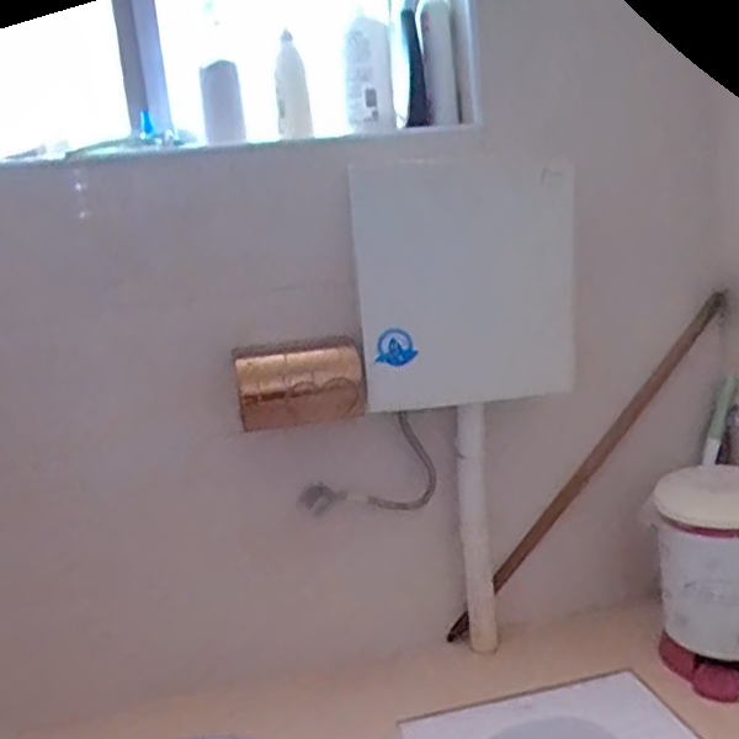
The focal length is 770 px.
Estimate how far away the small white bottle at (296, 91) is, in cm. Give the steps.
Edge pixels: (287, 29), (296, 139)
Physical size: about 20.0 cm
Apparent size = sqrt((296 - 287)^2 + (139 - 29)^2) = 110 px
Depth = focal length * physical size / apparent size = 770 * 20.0 / 110 = 140.0 cm
